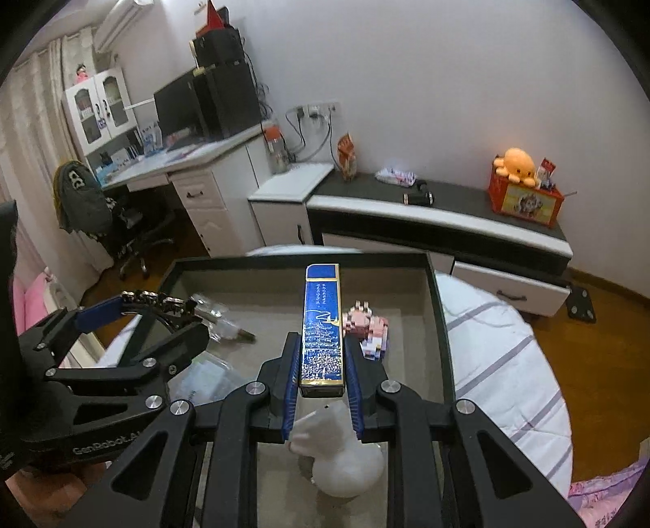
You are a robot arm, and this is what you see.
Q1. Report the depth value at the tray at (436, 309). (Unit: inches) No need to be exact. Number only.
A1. 7

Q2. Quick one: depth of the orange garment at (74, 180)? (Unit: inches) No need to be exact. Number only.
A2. Not found.

